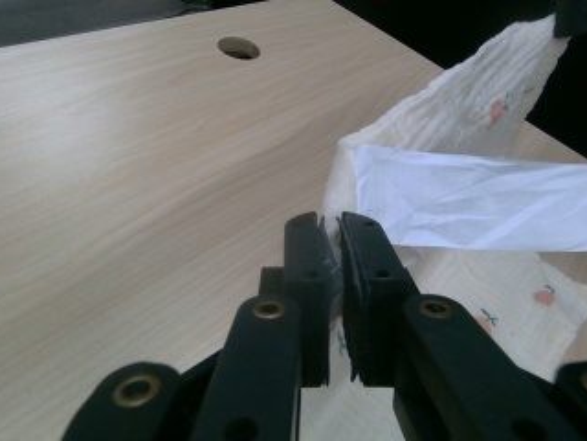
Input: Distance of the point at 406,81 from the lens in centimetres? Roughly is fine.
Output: The camera is 51 centimeters from the point at 406,81.
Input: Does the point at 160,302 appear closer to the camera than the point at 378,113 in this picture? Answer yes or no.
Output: Yes.
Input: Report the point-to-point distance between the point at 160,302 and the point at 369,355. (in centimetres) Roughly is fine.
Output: It's about 19 centimeters.
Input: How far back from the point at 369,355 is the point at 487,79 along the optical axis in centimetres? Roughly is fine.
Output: Around 14 centimeters deeper.
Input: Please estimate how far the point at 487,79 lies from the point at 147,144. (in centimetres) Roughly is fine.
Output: Close to 25 centimeters.
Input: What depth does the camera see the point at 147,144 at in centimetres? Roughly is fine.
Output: I'd say 32 centimeters.
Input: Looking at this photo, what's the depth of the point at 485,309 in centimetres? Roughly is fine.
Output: The camera is 30 centimeters from the point at 485,309.
